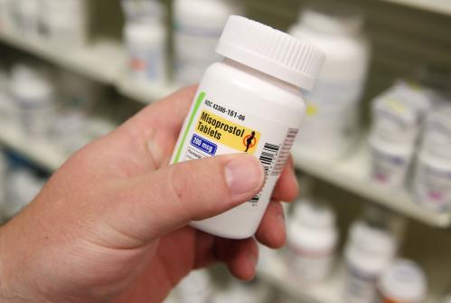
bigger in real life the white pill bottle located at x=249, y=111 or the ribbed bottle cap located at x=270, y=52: the white pill bottle
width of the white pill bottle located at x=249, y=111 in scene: 4 centimetres
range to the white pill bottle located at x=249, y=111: 28 centimetres
